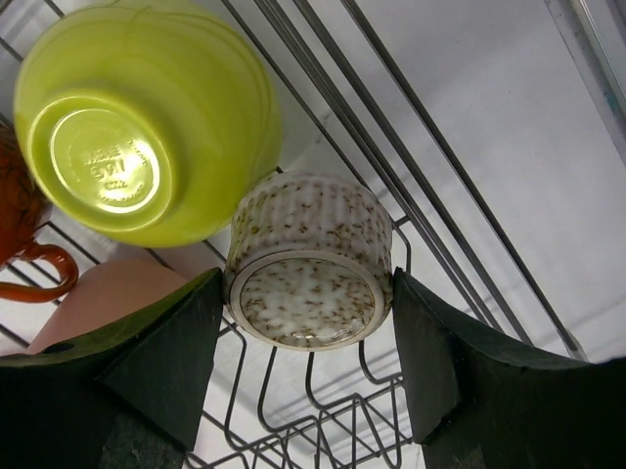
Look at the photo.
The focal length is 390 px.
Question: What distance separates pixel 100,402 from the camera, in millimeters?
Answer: Close to 67 millimeters.

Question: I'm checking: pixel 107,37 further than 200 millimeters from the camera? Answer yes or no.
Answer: no

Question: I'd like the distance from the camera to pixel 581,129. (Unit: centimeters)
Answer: It's about 20.8 centimeters away.

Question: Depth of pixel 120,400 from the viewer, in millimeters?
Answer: Looks like 73 millimeters.

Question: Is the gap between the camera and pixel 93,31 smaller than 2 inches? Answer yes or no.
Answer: no

